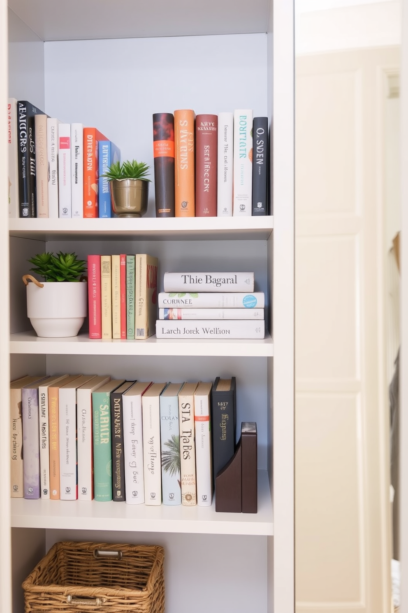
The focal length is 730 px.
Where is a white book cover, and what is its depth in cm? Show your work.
Position in the image: (86, 437)
Endpoints: (82, 499), (89, 380)
Size in pixels = √((89 - 82)² + (499 - 380)²) = 119 px
Actual size ≈ 22.4 cm
Distance from the camera = focal length · actual size / size in pixels = 730 · 22.4 / 119 = 137.4 cm
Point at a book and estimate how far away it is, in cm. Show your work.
Position in the image: (103, 440)
Endpoints: (101, 501), (104, 384)
Size in pixels = √((104 - 101)² + (501 - 384)²) = 117 px
Actual size ≈ 22.1 cm
Distance from the camera = focal length · actual size / size in pixels = 730 · 22.1 / 117 = 137.9 cm
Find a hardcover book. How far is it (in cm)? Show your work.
Position in the image: (134, 443)
Endpoints: (134, 384), (134, 504)
Size in pixels = 504 - 384 = 120 px
Actual size ≈ 22.4 cm
Distance from the camera = focal length · actual size / size in pixels = 730 · 22.4 / 120 = 136.3 cm
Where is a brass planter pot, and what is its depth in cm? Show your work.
Position in the image: (129, 197)
Endpoints: (115, 179), (143, 214)
Size in pixels = √((143 - 115)² + (214 - 179)²) = 45 px
Actual size ≈ 8.2 cm
Distance from the camera = focal length · actual size / size in pixels = 730 · 8.2 / 45 = 133.0 cm
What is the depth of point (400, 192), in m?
1.144
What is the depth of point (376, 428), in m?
1.168
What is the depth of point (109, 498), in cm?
136.6
